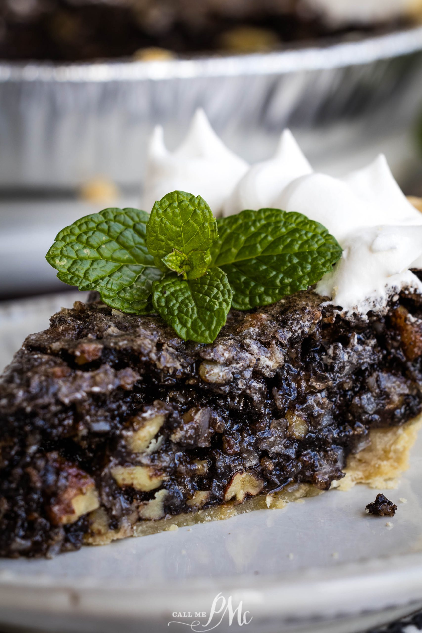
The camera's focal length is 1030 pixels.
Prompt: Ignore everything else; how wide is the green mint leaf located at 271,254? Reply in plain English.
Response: Just about 2.0 cm.

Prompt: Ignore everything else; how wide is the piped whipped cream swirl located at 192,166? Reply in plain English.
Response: Just about 2.5 cm.

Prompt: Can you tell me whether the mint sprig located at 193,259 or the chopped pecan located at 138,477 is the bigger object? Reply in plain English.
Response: The mint sprig, at its longest.

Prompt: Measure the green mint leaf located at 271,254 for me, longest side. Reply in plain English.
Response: Looks like 2.8 cm.

